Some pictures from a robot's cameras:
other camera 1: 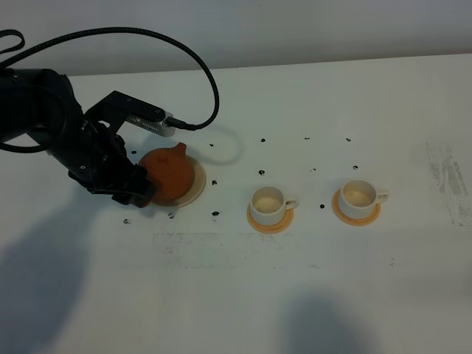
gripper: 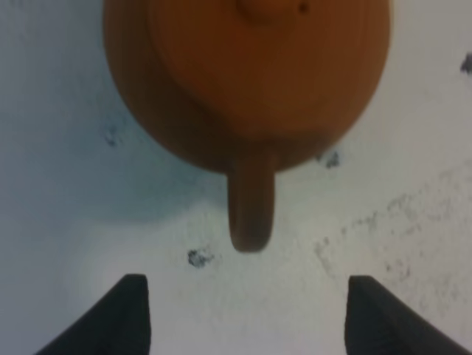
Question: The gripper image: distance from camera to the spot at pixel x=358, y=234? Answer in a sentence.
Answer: The camera is 186 mm from the spot at pixel x=358, y=234.

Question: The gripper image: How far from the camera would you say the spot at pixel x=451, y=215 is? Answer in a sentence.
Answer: It's roughly 186 mm from the lens.

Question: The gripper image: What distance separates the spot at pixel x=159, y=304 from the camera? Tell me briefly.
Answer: Roughly 187 mm from the viewpoint.

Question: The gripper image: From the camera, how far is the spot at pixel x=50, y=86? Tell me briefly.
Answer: Depth: 174 mm.

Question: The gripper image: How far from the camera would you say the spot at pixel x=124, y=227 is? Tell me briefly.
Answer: Around 183 mm.

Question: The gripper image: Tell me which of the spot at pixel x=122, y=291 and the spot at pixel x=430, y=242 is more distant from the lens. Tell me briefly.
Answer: Looks like the spot at pixel x=430, y=242.

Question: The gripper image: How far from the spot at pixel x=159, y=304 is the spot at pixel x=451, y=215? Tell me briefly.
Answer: Best guess: 126 mm.

